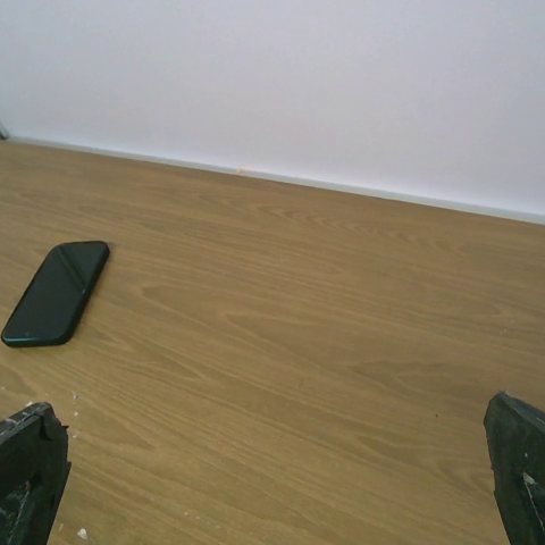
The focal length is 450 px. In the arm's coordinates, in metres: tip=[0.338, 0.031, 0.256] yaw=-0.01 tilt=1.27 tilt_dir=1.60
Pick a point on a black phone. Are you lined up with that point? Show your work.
Black phone: pixel (43, 318)
Where the gripper would land if lowered straight down: below the picture
Gap right in the picture ≈ -0.276 m
Gap up in the picture ≈ 0.257 m
Picture right, in the arm's axes = (cos(yaw), sin(yaw)) = (cos(-0.01), sin(-0.01)) = (1.000, -0.010)
Picture up, in the arm's axes = (-sin(yaw), cos(yaw)) = (0.010, 1.000)
Move = gap right × picture right + gap up × picture up = -0.276 × (1.000, -0.010) + 0.257 × (0.010, 1.000) = (-0.273, 0.260) m
Target = tip + move = (0.338, 0.031) + (-0.273, 0.260) = (0.065, 0.291) m
Length of the move = √((-0.273)² + 0.260²) = 0.377 m
Lined up (within 0.02 m)? 0.377 ≥ 0.02, so no
